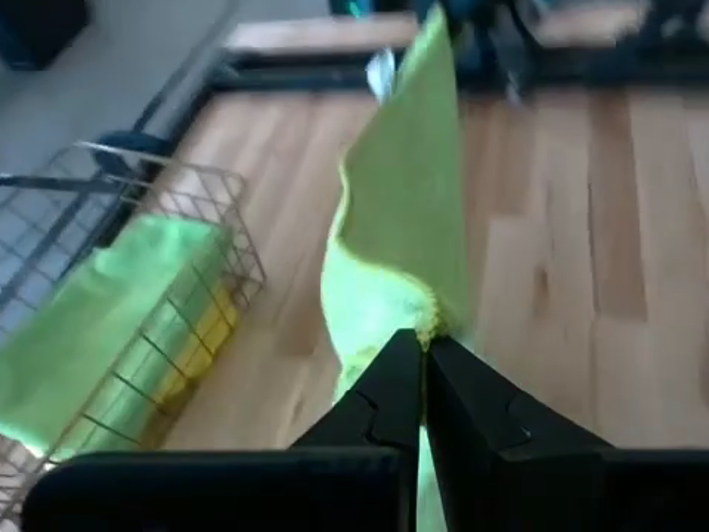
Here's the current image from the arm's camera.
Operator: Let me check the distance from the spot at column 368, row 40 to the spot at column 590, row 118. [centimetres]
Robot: That's roughly 33.4 cm.
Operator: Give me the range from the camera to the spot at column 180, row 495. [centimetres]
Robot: The camera is 3.6 cm from the spot at column 180, row 495.
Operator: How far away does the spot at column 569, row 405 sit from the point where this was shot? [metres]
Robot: About 0.339 m.
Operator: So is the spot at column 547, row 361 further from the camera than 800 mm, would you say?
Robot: No.
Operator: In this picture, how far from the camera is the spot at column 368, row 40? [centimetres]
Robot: Approximately 68.1 cm.
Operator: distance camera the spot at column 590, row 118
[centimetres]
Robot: About 50.9 cm from the camera.
